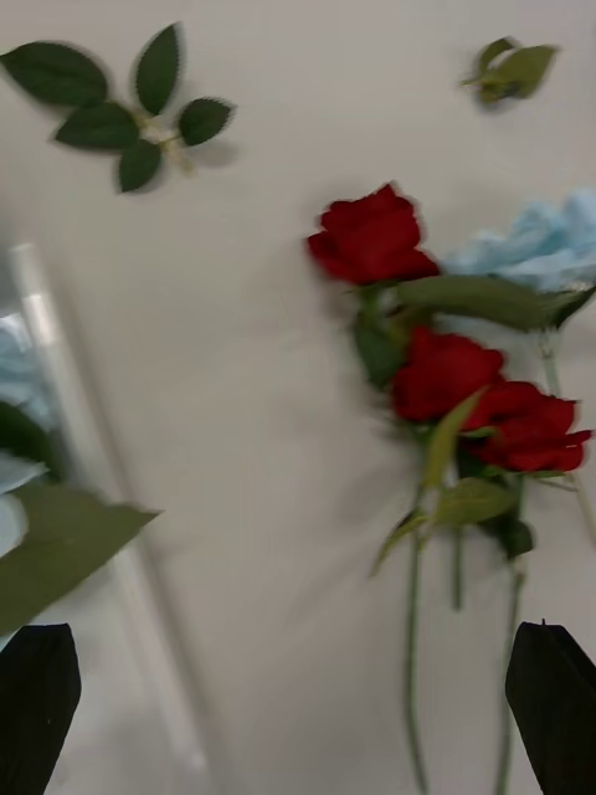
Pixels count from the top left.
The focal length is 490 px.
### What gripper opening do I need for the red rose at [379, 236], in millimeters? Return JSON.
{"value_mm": 73}

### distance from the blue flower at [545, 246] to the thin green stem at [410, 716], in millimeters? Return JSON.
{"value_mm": 329}

